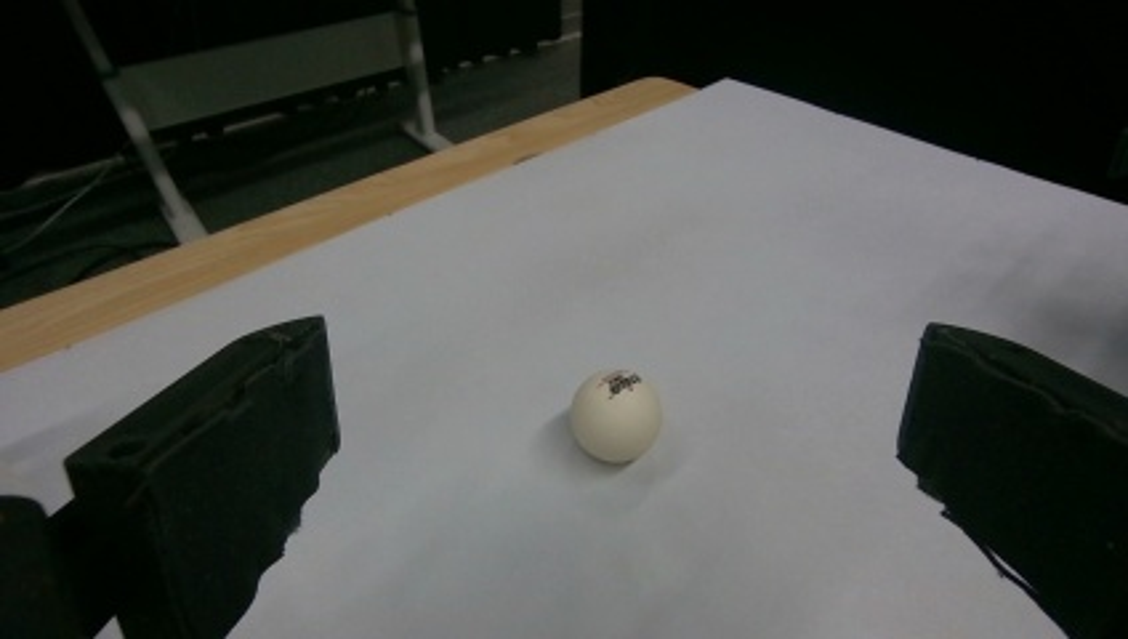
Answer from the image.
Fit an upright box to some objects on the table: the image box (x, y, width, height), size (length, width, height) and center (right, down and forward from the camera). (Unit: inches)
1. white ping pong ball: [569, 370, 93, 93], [1.5, 1.0, 1.6], [0.8, 1.9, 9.7] in

